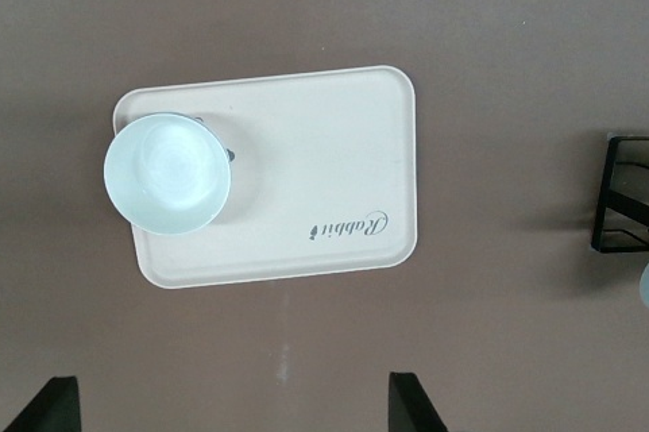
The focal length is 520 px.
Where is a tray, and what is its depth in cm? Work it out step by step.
Pixel: (321, 201)
Opposite edges: (260, 78), (280, 277)
Apparent size = √((280 - 260)² + (277 - 78)²) = 200 px
Actual size ≈ 22.0 cm
Distance = focal length · actual size / apparent size = 520 · 22.0 / 200 = 57.2 cm
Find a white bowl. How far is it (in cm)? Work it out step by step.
Pixel: (165, 164)
Opposite edges: (104, 174), (230, 174)
Apparent size = 230 - 104 = 126 px
Actual size ≈ 11.9 cm
Distance = focal length · actual size / apparent size = 520 · 11.9 / 126 = 49.1 cm
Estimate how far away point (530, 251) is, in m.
0.593
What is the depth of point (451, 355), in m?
0.628
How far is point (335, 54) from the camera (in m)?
0.525
